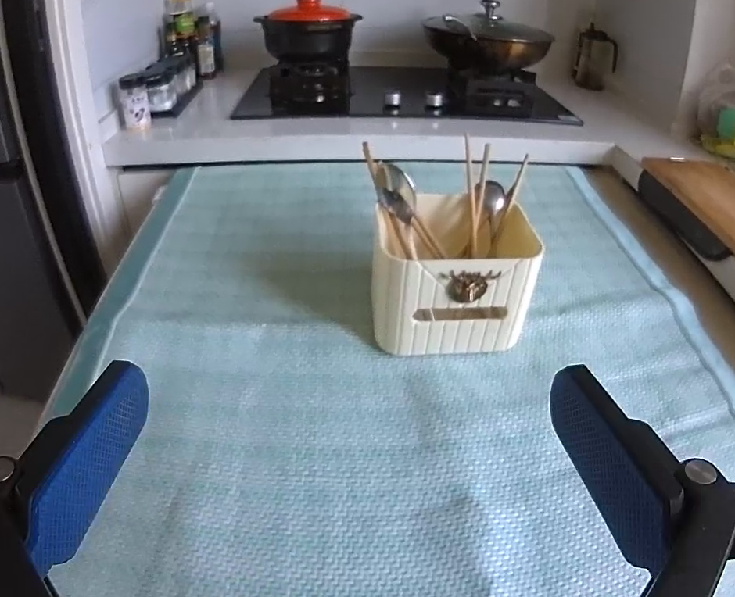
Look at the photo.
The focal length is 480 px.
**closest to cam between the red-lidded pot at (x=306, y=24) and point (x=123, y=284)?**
point (x=123, y=284)

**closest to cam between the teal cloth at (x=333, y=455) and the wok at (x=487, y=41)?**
the teal cloth

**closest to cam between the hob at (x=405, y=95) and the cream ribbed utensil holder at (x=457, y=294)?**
the cream ribbed utensil holder

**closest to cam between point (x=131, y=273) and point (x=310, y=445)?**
point (x=310, y=445)

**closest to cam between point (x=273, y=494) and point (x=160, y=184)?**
point (x=273, y=494)

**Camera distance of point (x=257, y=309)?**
0.568 meters

